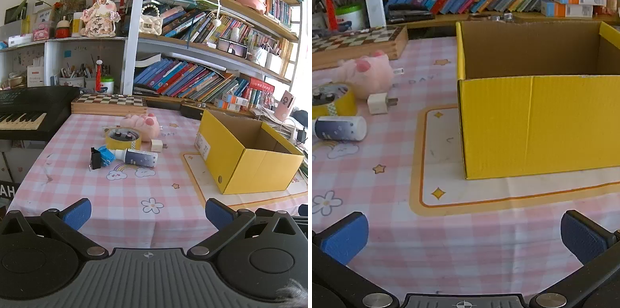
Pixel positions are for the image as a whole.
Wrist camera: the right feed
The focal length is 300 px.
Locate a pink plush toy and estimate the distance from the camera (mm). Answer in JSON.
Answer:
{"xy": [367, 73], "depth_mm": 431}

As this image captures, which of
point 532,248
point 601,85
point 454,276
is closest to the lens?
point 601,85

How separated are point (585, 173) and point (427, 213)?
178 millimetres

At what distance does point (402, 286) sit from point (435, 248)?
0.094 m

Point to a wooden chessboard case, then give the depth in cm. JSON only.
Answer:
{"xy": [349, 47], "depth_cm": 59.9}

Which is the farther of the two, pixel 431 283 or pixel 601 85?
pixel 431 283

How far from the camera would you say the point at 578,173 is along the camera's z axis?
0.317 metres

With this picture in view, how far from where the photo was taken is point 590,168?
31.8 cm

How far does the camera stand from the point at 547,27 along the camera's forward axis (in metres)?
0.415

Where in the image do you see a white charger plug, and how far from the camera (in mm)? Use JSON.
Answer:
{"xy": [379, 103], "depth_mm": 430}

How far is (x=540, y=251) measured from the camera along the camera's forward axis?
0.299 metres

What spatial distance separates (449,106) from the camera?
0.446m

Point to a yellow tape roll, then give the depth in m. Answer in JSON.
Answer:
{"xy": [328, 101], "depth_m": 0.416}

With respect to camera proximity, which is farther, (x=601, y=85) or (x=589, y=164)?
(x=589, y=164)

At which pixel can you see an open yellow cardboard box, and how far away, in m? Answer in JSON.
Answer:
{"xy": [564, 122], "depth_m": 0.277}

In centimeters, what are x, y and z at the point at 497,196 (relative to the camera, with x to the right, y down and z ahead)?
(3.2, 4.4, 30.1)

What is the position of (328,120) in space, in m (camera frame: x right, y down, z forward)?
(-0.188, -0.044, 0.374)

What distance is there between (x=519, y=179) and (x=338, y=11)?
2.423ft

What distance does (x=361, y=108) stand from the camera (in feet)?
1.510

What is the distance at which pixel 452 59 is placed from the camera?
1.986 ft

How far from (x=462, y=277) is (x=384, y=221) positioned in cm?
11.4

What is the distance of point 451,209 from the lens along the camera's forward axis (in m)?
0.292

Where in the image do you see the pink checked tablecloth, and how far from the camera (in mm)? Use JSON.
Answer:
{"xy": [369, 186], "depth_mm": 321}
